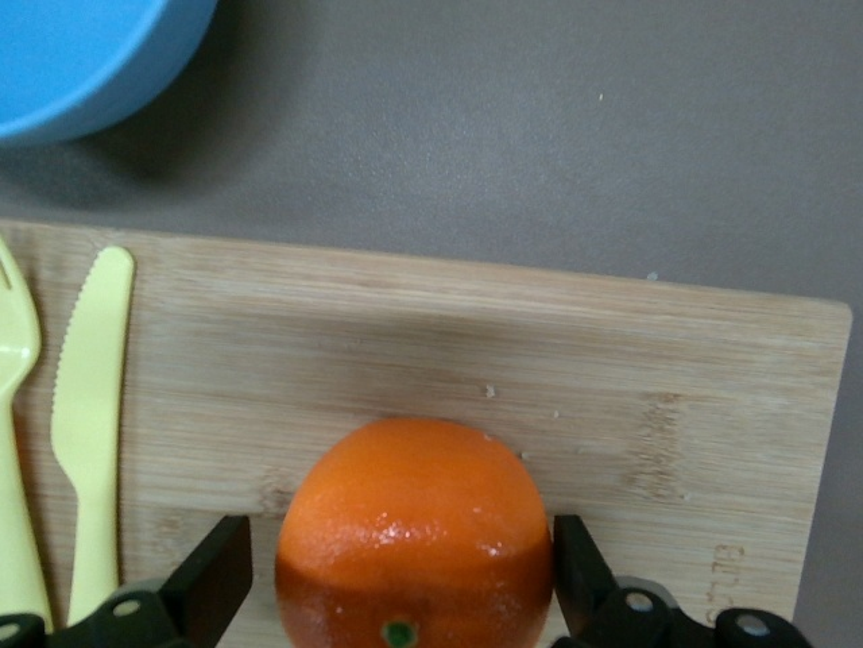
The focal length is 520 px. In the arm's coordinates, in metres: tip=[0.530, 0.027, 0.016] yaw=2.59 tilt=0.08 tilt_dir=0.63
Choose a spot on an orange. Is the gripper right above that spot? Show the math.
Orange: at (415, 535)
Where the gripper would land: (403, 527)
Offset right in the picture: about 0.007 m
Offset up in the picture: about 0.021 m
Picture right, in the arm's axes = (cos(yaw), sin(yaw)) = (cos(2.59), sin(2.59)) = (-0.852, 0.524)
Picture up, in the arm's axes = (-sin(yaw), cos(yaw)) = (-0.524, -0.852)
Move = offset right * picture right + offset up * picture up = 0.007 * (-0.852, 0.524) + 0.021 * (-0.524, -0.852) = (-0.017, -0.014) m
Target = tip + move = (0.530, 0.027) + (-0.017, -0.014) = (0.513, 0.013) m
Length of the move = sqrt((-0.017)^2 + (-0.014)^2) = 0.022 m
Lined up (within 0.02 m)? 0.022 >= 0.02, so no
